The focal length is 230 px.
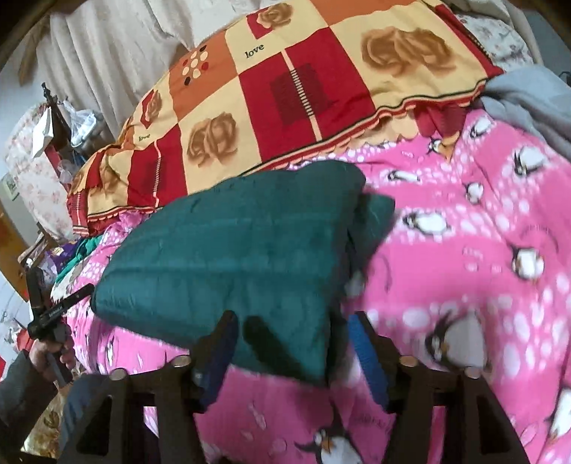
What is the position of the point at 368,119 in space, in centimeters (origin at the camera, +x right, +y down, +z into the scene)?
(15.7, -22.3, 39.1)

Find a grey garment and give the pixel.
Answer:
(543, 103)

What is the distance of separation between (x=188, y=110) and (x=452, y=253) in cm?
74.6

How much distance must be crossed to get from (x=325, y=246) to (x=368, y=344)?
0.074m

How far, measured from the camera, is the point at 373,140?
0.398 m

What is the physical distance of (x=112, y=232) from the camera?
63.9 cm

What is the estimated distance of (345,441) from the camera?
0.094 meters

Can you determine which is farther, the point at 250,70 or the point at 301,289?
the point at 250,70

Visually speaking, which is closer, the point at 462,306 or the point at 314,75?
the point at 462,306

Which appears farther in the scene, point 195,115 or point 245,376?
point 195,115

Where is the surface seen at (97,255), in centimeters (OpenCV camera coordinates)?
(-64.7, 5.9, 59.7)

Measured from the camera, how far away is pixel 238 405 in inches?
5.54

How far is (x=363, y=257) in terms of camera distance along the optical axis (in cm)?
19.7

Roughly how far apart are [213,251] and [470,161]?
0.356 m

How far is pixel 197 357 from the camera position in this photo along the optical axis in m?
0.072

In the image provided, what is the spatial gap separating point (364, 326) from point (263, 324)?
0.062m

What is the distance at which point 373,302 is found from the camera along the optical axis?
6.34 inches

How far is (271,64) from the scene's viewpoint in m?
0.462
